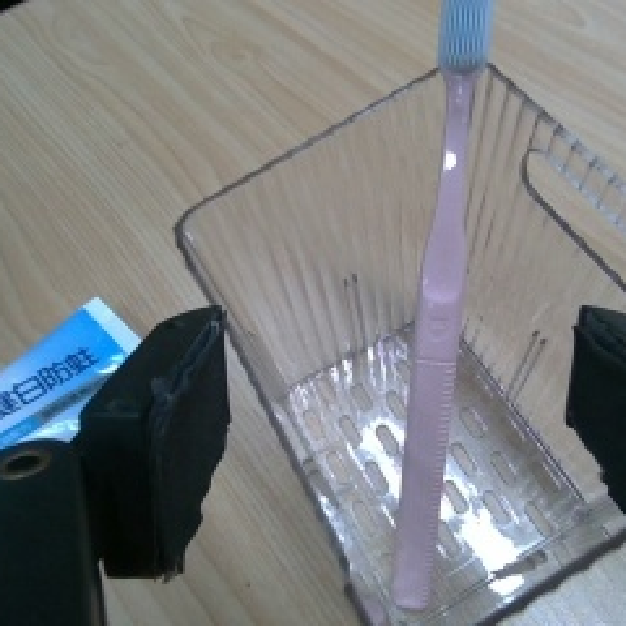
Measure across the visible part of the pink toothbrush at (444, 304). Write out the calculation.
True size ≈ 1.2 cm
Edge pixels: (417, 302), (462, 306)
Size in pixels = sqrt((462 - 417)^2 + (306 - 302)^2) = 45 px
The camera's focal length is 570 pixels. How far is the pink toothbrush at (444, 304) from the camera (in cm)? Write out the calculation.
Distance = focal length * true size / size in pixels = 570 * 1.2 / 45 = 15.2 cm
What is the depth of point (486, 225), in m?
0.17
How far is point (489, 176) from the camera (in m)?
0.16
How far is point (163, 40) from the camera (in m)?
0.36
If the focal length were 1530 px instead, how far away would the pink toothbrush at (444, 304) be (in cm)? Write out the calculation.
Distance = focal length * true size / size in pixels = 1530 * 1.2 / 45 = 40.8 cm
